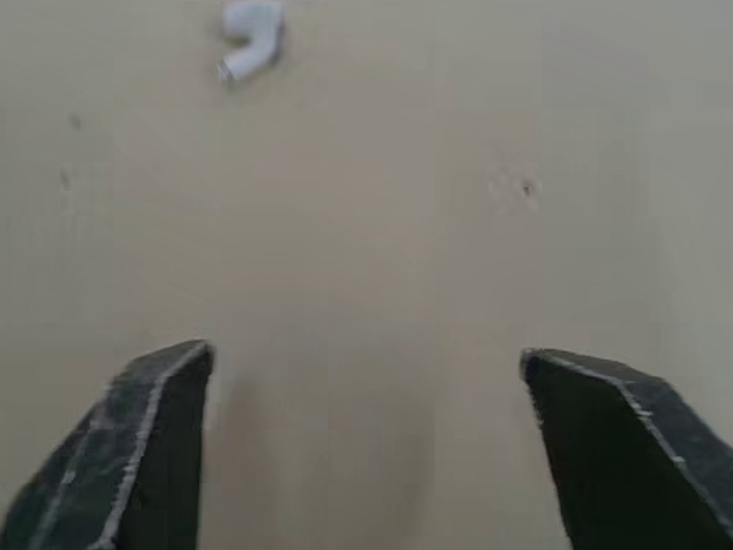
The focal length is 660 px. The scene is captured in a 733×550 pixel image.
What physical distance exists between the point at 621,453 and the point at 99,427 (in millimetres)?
59

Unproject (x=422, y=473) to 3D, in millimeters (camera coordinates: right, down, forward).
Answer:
(9, 33, 108)

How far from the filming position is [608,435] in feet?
0.259

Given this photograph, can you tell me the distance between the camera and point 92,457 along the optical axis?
65mm

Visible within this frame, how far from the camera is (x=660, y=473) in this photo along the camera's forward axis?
0.070 metres

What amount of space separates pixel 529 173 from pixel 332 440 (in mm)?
80

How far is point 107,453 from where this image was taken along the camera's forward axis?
0.065 metres

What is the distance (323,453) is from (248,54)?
101 mm

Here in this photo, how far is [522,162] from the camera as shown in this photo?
0.508 ft

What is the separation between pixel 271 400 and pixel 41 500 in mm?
52

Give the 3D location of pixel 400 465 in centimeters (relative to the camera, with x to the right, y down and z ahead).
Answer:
(0.6, 3.2, 10.9)

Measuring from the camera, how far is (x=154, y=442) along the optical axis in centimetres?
7.0

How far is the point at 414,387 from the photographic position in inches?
4.53

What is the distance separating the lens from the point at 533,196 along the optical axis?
150 mm

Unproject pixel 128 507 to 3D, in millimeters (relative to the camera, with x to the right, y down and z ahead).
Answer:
(-23, 22, 61)

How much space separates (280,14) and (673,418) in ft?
0.463

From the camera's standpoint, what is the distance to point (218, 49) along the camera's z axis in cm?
16.1
